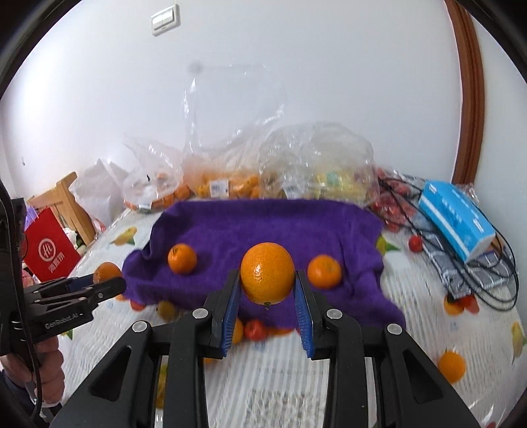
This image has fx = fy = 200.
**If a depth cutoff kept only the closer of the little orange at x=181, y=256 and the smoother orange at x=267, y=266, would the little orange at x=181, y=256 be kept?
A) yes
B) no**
B

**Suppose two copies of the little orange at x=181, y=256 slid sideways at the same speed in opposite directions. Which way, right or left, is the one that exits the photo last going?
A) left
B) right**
B

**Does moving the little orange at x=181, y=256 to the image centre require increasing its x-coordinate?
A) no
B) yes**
B

